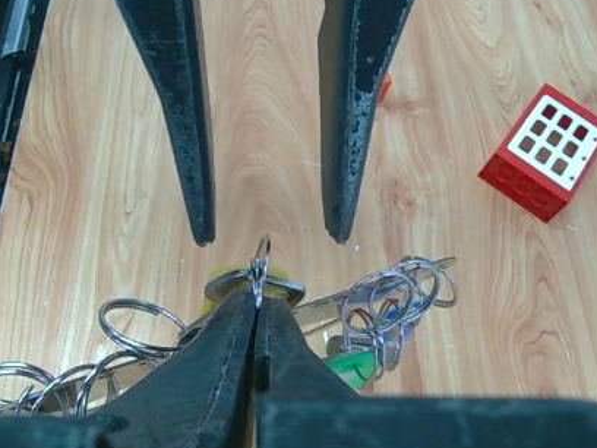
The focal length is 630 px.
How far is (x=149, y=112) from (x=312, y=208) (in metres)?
0.139

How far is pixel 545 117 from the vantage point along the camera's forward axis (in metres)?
0.490

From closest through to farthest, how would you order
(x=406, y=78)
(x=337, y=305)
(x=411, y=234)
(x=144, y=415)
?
(x=144, y=415) < (x=337, y=305) < (x=411, y=234) < (x=406, y=78)

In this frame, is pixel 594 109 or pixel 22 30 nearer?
pixel 22 30

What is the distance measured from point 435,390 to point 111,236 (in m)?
0.229

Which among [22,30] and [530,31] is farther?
[530,31]

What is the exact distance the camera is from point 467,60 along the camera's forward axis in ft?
1.812

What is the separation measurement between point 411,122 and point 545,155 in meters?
0.103

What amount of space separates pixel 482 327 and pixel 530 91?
0.234m

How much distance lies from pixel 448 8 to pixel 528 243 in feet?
0.798

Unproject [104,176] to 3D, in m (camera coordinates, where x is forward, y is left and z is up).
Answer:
(0.424, 0.132, 0.032)

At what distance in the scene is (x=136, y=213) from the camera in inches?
16.38

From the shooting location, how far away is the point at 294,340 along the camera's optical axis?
11.1cm

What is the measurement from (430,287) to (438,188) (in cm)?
8.5

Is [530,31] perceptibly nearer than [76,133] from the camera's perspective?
No

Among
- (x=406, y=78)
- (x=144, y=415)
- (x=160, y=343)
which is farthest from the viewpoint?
(x=406, y=78)

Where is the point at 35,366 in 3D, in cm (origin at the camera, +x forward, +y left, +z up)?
(35.5, 15.1, -8.2)

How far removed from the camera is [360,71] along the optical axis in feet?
0.420

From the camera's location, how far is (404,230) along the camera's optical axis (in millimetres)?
452

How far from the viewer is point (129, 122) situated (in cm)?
45.0

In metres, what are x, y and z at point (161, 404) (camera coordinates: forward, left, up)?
(0.082, 0.018, -0.024)

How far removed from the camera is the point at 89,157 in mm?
430

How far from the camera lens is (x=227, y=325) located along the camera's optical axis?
11.8 centimetres
